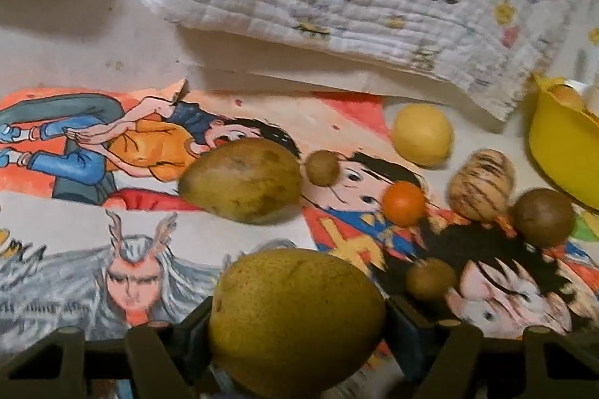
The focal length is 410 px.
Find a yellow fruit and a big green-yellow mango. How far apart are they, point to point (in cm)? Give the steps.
Yellow fruit: pixel (422, 134), depth ≈ 35.0 cm
Big green-yellow mango: pixel (296, 323), depth ≈ 11.4 cm
Difference in the image plane ≈ 14.4 cm
Depth difference = 35.0 − 11.4 = 23.6 cm
Straight-line distance = √(difference in the image plane² + depth difference²) = √(14.4² + 23.6²) = 27.6 cm
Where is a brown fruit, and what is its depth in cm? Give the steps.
Pixel: (322, 167)
Opposite edges: (322, 150), (322, 187)
Size in pixels = 187 − 150 = 37 px
Actual size ≈ 2.8 cm
Distance = focal length × actual size / size in pixels = 410 × 2.8 / 37 = 31.0 cm
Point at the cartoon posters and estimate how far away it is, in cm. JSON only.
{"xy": [40, 264], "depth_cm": 18.0}
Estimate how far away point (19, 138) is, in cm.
24.9
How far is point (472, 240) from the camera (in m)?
0.300
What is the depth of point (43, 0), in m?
0.257
